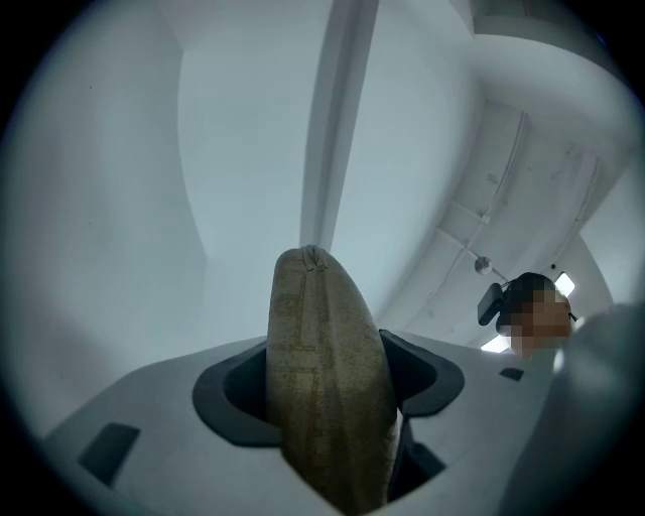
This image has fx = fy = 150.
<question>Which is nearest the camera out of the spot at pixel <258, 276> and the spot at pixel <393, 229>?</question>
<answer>spot at pixel <258, 276></answer>
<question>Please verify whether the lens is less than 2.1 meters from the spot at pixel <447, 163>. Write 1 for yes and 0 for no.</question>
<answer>1</answer>
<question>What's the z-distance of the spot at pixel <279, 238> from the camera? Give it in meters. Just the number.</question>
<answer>0.94</answer>
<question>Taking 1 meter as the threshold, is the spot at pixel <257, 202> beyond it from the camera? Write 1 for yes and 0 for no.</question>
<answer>0</answer>
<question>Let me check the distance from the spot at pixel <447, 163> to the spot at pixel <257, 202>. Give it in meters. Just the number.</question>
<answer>1.60</answer>
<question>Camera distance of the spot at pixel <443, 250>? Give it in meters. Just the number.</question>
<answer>1.77</answer>
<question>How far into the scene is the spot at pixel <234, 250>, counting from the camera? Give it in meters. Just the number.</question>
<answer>0.83</answer>
